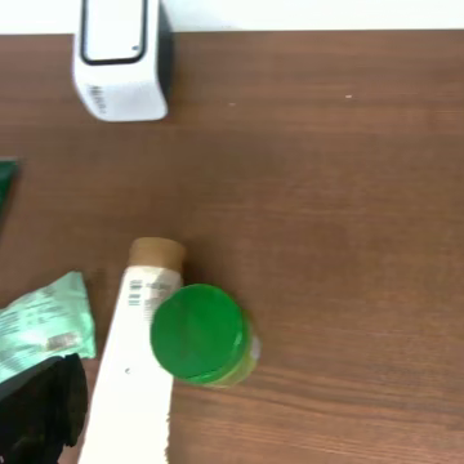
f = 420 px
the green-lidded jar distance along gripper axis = 15.7 centimetres.
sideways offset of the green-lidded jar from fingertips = Left: 5.3 centimetres.
